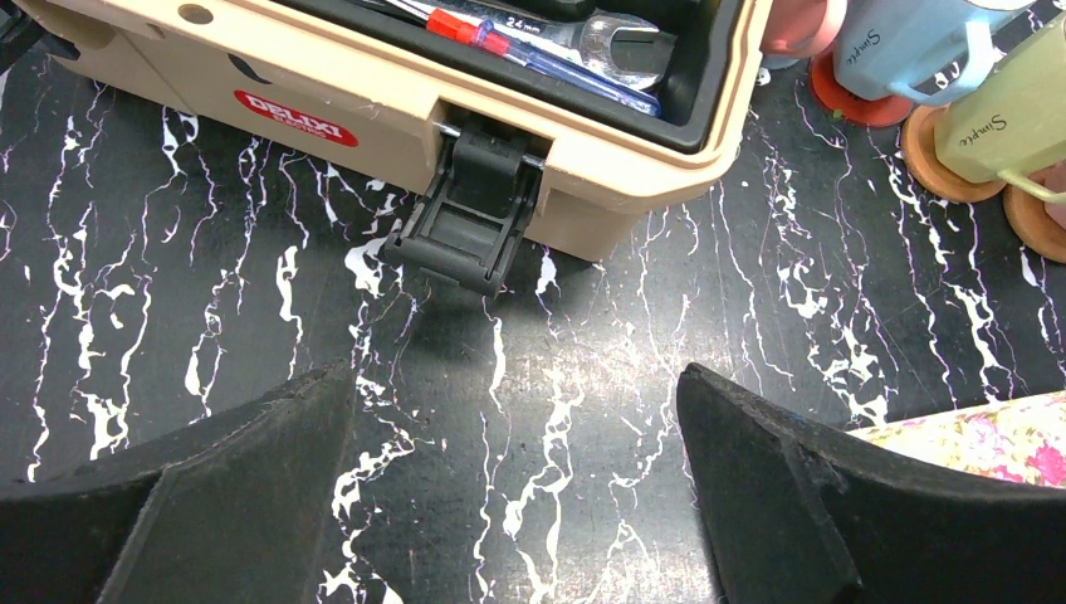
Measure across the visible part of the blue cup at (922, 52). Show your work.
Physical size ≈ 10.2 cm
Edges: (835, 52), (996, 52)
Apparent size = 996 − 835 = 161 px
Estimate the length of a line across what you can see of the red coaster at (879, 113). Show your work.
Physical size ≈ 7.9 cm
Edges: (810, 70), (896, 122)
Apparent size = √((896 − 810)² + (122 − 70)²) = 100 px
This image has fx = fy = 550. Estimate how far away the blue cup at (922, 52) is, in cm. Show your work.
Depth = focal length × physical size / apparent size = 550 × 10.2 / 161 = 34.8 cm
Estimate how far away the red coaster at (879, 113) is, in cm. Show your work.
Depth = focal length × physical size / apparent size = 550 × 7.9 / 100 = 43.5 cm
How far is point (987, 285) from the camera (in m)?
0.405
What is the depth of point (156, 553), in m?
0.068
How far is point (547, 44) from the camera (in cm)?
27.2
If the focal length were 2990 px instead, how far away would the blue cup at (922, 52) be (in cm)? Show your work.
Depth = focal length × physical size / apparent size = 2990 × 10.2 / 161 = 189.4 cm
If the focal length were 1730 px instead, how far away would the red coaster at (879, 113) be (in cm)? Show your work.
Depth = focal length × physical size / apparent size = 1730 × 7.9 / 100 = 136.7 cm
